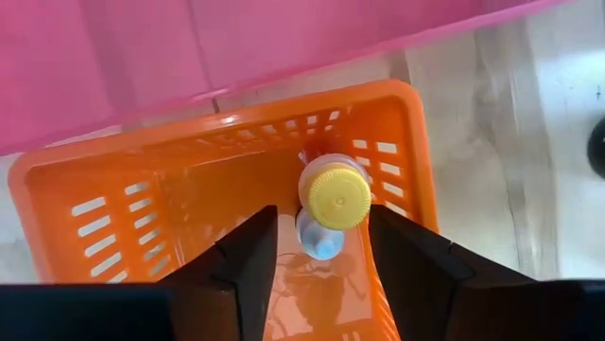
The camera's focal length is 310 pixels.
Input: is the gripper right of the orange basket at 142,209? (yes/no)
Output: yes
Input: To place the orange basket at 142,209 at the small yellow-capped bottle at 336,196, which direction across the image would it travel, left or right?
Output: right
Input: So to get the orange basket at 142,209 to the small yellow-capped bottle at 336,196, are we moving it closer to the camera or farther from the camera?
Output: closer
